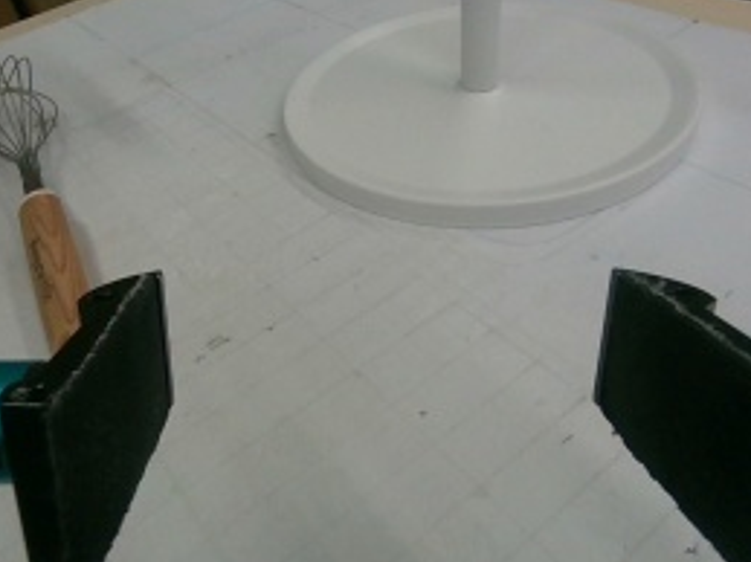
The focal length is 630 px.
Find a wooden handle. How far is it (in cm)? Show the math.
Pixel: (56, 267)
Edges: (33, 274), (78, 263)
Apparent size = √((78 - 33)² + (274 - 263)²) = 46 px
Real size ≈ 1.8 cm
Distance = focal length × real size / apparent size = 630 × 1.8 / 46 = 24.7 cm
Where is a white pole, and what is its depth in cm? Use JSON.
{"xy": [474, 36], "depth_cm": 30.8}
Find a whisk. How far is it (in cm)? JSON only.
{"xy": [1, 120], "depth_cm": 40.7}
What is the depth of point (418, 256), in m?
0.26
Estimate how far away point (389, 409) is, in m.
0.21
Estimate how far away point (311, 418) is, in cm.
21.0
